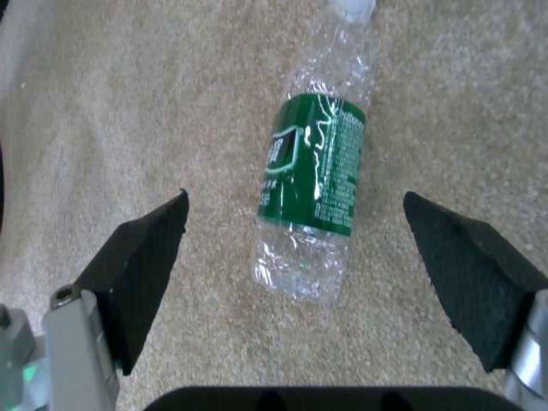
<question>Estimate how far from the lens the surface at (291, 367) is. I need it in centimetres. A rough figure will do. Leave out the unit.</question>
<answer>20</answer>
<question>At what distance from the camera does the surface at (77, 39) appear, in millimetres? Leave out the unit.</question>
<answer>498</answer>
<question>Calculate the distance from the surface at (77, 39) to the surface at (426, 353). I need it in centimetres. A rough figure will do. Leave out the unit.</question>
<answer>63</answer>
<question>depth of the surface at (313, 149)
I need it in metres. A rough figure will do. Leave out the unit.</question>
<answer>0.15</answer>
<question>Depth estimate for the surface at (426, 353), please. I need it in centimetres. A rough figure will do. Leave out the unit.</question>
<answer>16</answer>
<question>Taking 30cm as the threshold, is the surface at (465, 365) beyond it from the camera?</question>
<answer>no</answer>
